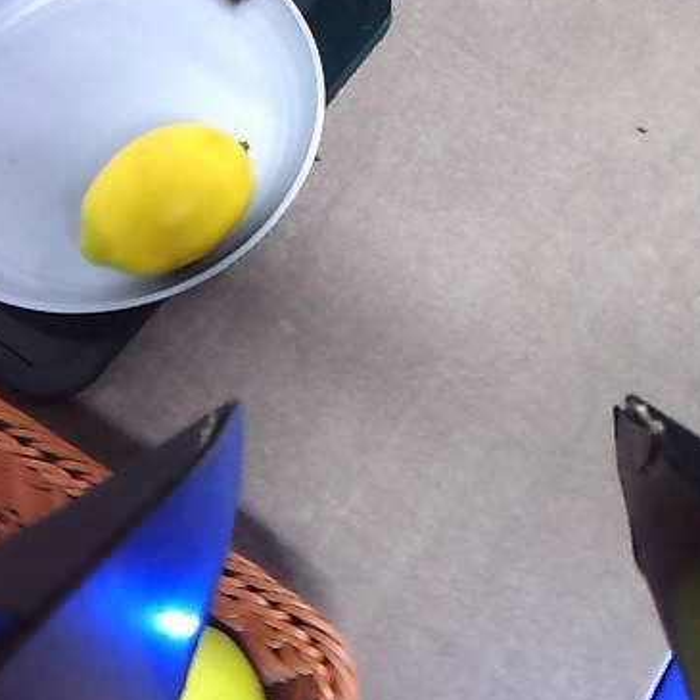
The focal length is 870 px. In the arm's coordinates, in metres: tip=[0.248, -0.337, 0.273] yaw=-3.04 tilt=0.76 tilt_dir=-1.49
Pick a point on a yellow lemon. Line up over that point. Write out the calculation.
Yellow lemon: at (173, 192)
Spot straight below the gripper: (423, 551)
Offset right in the picture ≈ -0.105 m
Offset up in the picture ≈ 0.137 m
Picture right, in the arm's axes = (cos(yaw), sin(yaw)) = (cos(-3.04), sin(-3.04)) = (-0.995, -0.101)
Picture up, in the arm's axes = (-sin(yaw), cos(yaw)) = (0.101, -0.995)
Move = offset right × picture right + offset up × picture up = -0.105 × (-0.995, -0.101) + 0.137 × (0.101, -0.995) = (0.118, -0.126) m
Goal = tip + move = (0.248, -0.337) + (0.118, -0.126) = (0.366, -0.463) m
Length of the move = √(0.118² + (-0.126)²) = 0.173 m
Already lined up (within 0.02 m)? 0.173 ≥ 0.02, so no
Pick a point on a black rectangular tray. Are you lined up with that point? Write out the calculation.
Black rectangular tray: at (45, 355)
Spot straight below the gripper: (423, 551)
Offset right in the picture ≈ -0.169 m
Offset up in the picture ≈ 0.084 m
Picture right, in the arm's axes = (cos(yaw), sin(yaw)) = (cos(-3.04), sin(-3.04)) = (-0.995, -0.101)
Picture up, in the arm's axes = (-sin(yaw), cos(yaw)) = (0.101, -0.995)
Move = offset right × picture right + offset up × picture up = -0.169 × (-0.995, -0.101) + 0.084 × (0.101, -0.995) = (0.177, -0.067) m
Goal = tip + move = (0.248, -0.337) + (0.177, -0.067) = (0.425, -0.404) m
Length of the move = √(0.177² + (-0.067)²) = 0.189 m
Lined up (within 0.02 m)? 0.189 ≥ 0.02, so no
